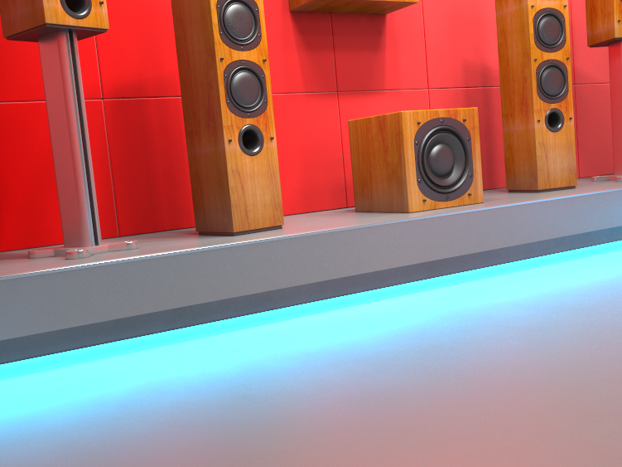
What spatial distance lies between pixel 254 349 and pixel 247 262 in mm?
318

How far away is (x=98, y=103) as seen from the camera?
2.66m

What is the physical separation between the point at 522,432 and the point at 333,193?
2.07 meters

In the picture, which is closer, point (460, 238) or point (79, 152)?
point (79, 152)

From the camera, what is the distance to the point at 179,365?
1784 millimetres

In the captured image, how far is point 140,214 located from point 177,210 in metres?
0.15

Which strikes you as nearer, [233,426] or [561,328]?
[233,426]

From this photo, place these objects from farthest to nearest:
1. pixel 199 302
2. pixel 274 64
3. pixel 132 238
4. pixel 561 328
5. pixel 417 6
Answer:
pixel 417 6, pixel 274 64, pixel 132 238, pixel 199 302, pixel 561 328

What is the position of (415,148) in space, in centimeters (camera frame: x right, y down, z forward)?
(37, -30, 261)

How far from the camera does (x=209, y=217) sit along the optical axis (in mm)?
2416

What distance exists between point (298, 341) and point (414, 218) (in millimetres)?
691

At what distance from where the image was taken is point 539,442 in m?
1.12

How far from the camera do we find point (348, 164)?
3199 mm

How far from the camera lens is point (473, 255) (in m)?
2.80

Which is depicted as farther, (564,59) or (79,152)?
(564,59)

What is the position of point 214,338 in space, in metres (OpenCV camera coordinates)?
(-0.27, 0.29, 2.04)

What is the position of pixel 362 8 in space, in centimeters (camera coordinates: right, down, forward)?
(22, -94, 310)

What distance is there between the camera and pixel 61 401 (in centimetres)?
158

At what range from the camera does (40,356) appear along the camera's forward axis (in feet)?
6.62

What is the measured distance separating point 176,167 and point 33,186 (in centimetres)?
52

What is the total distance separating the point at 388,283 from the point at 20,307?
4.16ft

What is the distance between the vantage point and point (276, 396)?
4.83 feet

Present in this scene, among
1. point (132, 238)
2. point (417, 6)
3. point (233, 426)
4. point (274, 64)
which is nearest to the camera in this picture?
point (233, 426)
